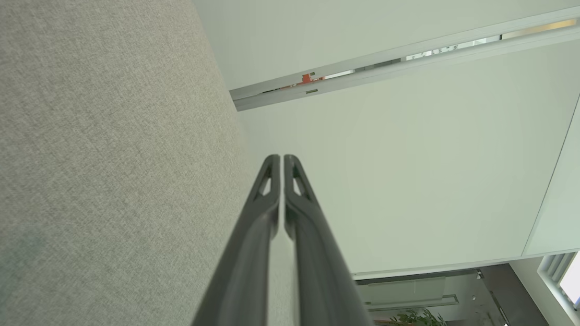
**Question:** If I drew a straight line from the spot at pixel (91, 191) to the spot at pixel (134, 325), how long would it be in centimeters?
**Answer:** 10.1

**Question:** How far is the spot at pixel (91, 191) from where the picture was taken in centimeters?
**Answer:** 15.4

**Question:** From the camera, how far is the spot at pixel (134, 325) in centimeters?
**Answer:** 17.4

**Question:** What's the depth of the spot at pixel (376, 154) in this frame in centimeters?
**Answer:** 85.4

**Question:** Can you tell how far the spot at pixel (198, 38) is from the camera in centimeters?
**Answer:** 33.1

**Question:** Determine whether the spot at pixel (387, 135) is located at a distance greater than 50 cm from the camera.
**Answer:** yes

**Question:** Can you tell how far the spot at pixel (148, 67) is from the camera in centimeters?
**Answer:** 22.0

